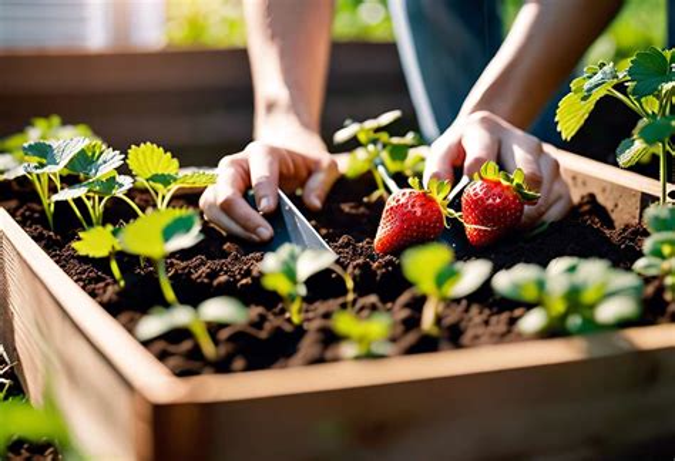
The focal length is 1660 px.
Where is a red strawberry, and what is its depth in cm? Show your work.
Position in the image: (494, 204)
Opposite edges: (472, 244), (519, 168)
Apparent span = sqrt((519 - 472)**2 + (244 - 168)**2) = 89 px
Real span ~ 5.8 cm
Distance = focal length * real span / apparent span = 1660 * 5.8 / 89 = 108.2 cm
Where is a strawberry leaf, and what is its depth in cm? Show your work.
Position in the image: (161, 232)
Opposite edges: (121, 244), (198, 224)
Apparent span = sqrt((198 - 121)**2 + (244 - 224)**2) = 80 px
Real span ~ 4.3 cm
Distance = focal length * real span / apparent span = 1660 * 4.3 / 80 = 89.2 cm
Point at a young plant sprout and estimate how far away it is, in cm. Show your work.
Position in the image: (571, 295)
Opposite edges: (494, 290), (641, 298)
Apparent span = sqrt((641 - 494)**2 + (298 - 290)**2) = 147 px
Real span ~ 7.7 cm
Distance = focal length * real span / apparent span = 1660 * 7.7 / 147 = 87.0 cm
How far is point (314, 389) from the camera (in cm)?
81.5
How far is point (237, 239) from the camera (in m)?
1.180
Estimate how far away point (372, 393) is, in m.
0.820
